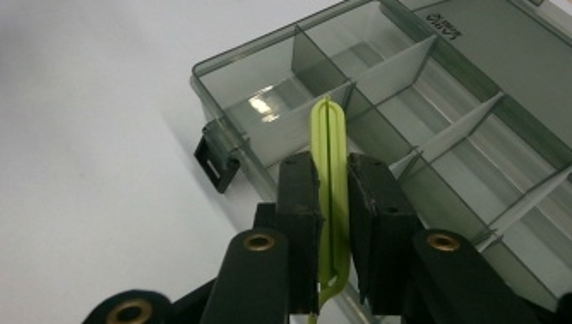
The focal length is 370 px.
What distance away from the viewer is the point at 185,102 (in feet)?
0.746

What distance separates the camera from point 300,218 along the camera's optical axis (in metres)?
0.072

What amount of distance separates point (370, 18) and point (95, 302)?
0.728ft

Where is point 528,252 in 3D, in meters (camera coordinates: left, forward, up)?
(-0.126, 0.187, -0.047)

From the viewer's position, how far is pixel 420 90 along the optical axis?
236 millimetres

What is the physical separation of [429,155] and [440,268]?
14.0 centimetres

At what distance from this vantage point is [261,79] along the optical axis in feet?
0.732

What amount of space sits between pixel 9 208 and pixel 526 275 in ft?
0.778

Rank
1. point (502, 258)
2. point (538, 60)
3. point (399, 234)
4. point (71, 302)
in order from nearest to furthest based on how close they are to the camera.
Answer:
1. point (399, 234)
2. point (502, 258)
3. point (71, 302)
4. point (538, 60)

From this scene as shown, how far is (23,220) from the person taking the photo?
0.614ft

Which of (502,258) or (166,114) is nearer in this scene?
(502,258)

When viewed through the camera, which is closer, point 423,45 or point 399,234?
point 399,234

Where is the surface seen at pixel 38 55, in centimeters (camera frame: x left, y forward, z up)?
(15.6, 23.9, 6.7)

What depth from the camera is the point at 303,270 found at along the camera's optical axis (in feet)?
0.247

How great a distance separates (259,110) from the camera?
0.225 m

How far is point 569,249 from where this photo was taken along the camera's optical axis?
0.617 ft

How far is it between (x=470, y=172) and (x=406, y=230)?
0.530 ft
